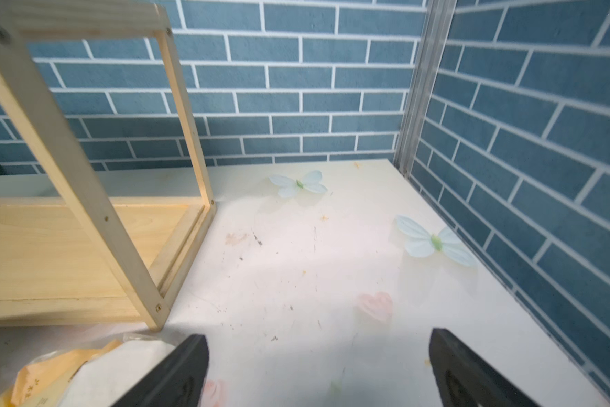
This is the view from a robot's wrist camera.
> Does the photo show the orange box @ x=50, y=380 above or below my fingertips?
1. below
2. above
1. below
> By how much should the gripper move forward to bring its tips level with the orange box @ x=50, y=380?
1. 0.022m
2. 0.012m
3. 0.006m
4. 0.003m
1. 0.022m
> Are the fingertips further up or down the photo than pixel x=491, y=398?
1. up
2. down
1. up
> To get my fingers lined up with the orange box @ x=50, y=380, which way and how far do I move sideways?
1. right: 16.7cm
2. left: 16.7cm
2. left: 16.7cm
